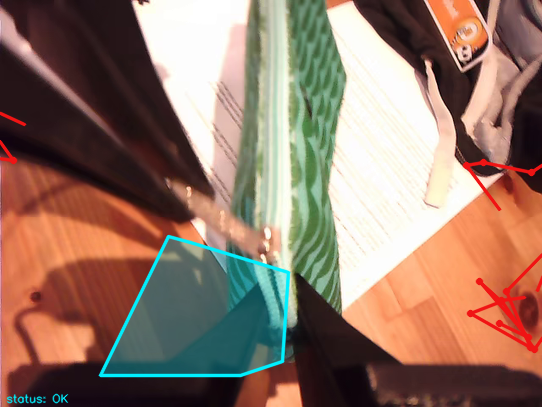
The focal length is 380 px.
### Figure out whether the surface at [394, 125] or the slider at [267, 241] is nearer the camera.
The slider at [267, 241].

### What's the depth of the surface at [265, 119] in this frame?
4.8 inches.

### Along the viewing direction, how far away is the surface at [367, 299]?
10.5 inches.

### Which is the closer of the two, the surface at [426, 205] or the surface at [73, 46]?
The surface at [73, 46].

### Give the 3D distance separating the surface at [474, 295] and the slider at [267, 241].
9.6 inches.

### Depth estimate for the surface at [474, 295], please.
11.4 inches.

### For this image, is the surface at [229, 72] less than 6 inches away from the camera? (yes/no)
No.

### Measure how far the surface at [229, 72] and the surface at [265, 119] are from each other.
7.7 inches.

